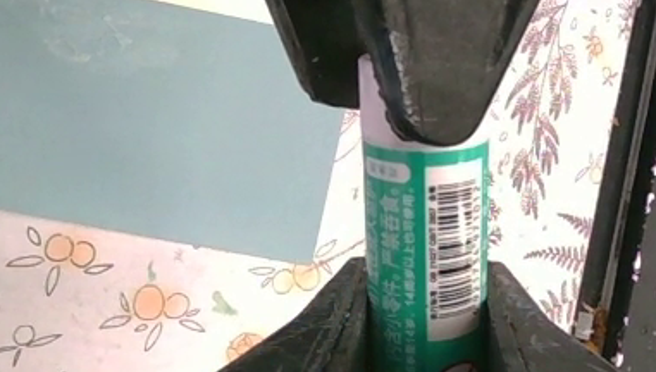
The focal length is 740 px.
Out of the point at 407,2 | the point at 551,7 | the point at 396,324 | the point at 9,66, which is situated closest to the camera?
the point at 407,2

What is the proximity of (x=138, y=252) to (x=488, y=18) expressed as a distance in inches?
8.52

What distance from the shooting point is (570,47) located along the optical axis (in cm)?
35.0

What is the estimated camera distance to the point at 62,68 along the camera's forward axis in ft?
0.899

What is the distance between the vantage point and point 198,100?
0.290 meters

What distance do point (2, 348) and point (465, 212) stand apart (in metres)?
0.213

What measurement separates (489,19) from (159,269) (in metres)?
0.217

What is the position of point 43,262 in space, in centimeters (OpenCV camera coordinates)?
(-9.7, 2.7, 27.4)

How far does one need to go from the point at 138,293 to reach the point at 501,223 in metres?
0.160

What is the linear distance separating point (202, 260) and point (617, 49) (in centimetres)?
22.8

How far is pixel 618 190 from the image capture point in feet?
1.187

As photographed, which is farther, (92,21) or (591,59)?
(591,59)

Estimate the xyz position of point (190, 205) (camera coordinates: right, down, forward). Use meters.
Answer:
(-0.050, 0.007, 0.290)

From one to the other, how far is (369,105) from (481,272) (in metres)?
0.031

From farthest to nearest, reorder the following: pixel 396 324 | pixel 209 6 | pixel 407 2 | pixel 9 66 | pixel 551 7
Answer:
pixel 551 7, pixel 209 6, pixel 9 66, pixel 396 324, pixel 407 2

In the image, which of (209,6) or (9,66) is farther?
(209,6)

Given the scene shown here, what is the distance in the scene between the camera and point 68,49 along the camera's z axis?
0.901 feet

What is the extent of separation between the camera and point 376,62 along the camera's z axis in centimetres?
9.2

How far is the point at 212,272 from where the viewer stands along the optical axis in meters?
0.293

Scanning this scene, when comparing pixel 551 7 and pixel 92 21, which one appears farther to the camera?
pixel 551 7

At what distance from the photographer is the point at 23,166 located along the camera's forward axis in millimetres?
270

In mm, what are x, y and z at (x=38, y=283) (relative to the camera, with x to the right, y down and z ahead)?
(-98, 34, 273)

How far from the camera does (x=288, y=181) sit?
303mm
